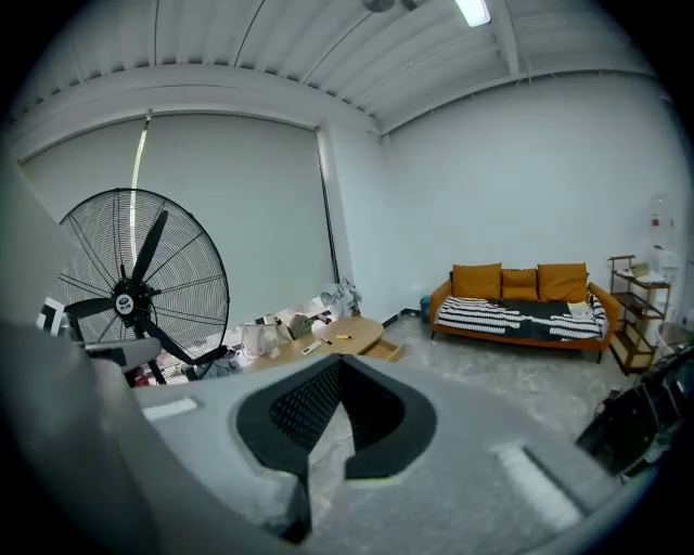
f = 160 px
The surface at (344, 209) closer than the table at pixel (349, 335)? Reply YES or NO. NO
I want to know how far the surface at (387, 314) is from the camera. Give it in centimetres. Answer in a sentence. The range from the camera to the surface at (387, 314) is 207 centimetres.
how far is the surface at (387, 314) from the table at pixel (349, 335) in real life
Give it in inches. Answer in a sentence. From the table at pixel (349, 335) to the surface at (387, 314) it is 42 inches.
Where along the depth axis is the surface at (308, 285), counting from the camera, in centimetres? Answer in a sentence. Seen from the camera, the surface at (308, 285) lies at a depth of 163 centimetres.
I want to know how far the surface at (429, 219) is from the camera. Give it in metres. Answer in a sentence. From where the picture was taken, the surface at (429, 219) is about 1.89 metres away.
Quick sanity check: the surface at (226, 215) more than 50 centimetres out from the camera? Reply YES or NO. YES
